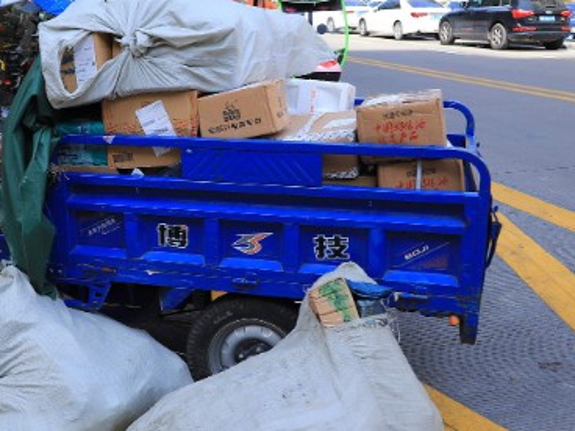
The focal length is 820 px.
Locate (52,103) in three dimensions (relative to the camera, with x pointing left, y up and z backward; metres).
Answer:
(1.04, 0.50, -3.53)

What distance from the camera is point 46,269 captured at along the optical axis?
3.57 m

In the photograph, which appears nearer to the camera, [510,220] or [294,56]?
[294,56]

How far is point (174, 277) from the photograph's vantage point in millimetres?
3589

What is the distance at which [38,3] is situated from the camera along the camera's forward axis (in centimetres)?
451

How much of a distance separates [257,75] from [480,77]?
12877 millimetres

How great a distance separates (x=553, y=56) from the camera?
21.2m

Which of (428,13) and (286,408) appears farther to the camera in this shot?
(428,13)

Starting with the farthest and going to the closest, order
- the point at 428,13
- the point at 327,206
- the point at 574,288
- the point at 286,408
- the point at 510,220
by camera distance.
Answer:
the point at 428,13 > the point at 510,220 > the point at 574,288 > the point at 327,206 > the point at 286,408

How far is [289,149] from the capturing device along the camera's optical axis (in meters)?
3.39

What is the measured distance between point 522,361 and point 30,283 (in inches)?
95.4

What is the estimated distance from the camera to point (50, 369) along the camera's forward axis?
3091 millimetres

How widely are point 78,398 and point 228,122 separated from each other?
1.31 meters

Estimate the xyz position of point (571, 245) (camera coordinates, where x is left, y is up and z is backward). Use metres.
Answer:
(-1.96, -0.21, -5.98)

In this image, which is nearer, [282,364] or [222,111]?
[282,364]

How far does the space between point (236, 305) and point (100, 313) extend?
858 millimetres

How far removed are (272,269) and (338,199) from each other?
0.41 m

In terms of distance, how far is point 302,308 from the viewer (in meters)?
3.08

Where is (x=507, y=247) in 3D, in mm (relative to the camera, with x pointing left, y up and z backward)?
(-1513, -220, -5925)

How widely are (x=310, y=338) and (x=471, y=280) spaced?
799 mm

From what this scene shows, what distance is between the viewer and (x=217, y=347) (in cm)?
367

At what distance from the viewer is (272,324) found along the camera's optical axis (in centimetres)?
360

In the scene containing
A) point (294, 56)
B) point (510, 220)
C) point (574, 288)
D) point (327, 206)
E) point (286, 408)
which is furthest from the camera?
point (510, 220)
